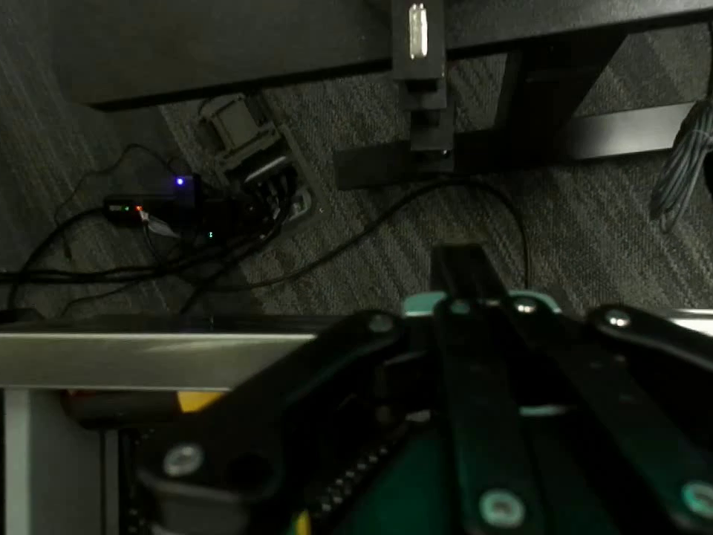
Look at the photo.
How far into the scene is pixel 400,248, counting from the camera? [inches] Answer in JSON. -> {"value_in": 40.4}
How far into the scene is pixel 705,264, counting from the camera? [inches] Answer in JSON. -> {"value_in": 35.7}
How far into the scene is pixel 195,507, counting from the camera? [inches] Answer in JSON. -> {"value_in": 3.2}
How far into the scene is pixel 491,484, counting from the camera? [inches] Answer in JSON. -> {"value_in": 2.9}
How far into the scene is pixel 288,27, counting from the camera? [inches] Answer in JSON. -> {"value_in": 10.6}
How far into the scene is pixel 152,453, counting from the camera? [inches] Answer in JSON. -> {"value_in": 3.5}
